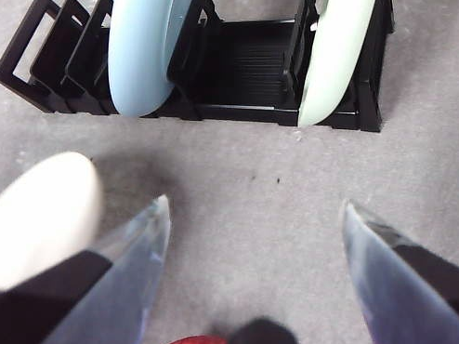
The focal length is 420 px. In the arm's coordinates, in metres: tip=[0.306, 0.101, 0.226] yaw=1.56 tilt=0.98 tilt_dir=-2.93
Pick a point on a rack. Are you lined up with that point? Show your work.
Rack: pixel (240, 75)
Where the gripper would land, going straight down: (342, 318)
Error right in the image ≈ -0.079 m
Error up in the image ≈ 0.230 m
Image right, in the arm's axes = (cos(yaw), sin(yaw)) = (cos(1.56), sin(1.56)) = (0.011, 1.000)
Image up, in the arm's axes = (-sin(yaw), cos(yaw)) = (-1.000, 0.011)
Move = error right × image right + error up × image up = -0.079 × (0.011, 1.000) + 0.230 × (-1.000, 0.011) = (-0.231, -0.076) m
New position = tip + move = (0.306, 0.101) + (-0.231, -0.076) = (0.075, 0.025) m
Distance to move = √((-0.231)² + (-0.076)²) = 0.243 m
Lined up (within 0.02 m)? 0.243 ≥ 0.02, so no
